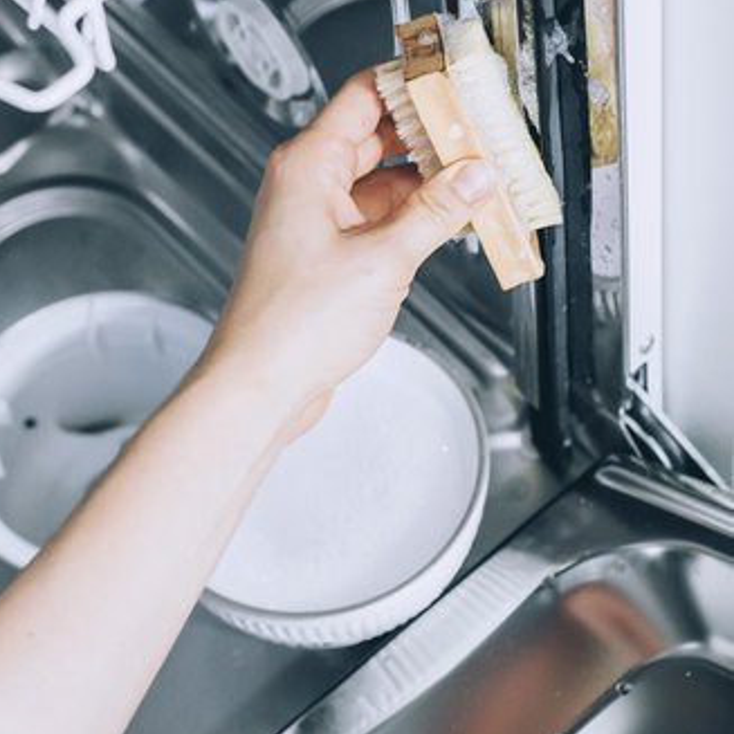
range to the white plate at (360, 510) - 1.25 metres
Euclidean the white plate at (360, 510)–the wooden scrub brush at (472, 126) - 0.30 metres
depth to the wooden scrub brush at (472, 126) - 1.04 metres
pixel (555, 481) distance to camera - 1.26 metres
pixel (140, 254) vs pixel (454, 645) closest - Pixel (454, 645)
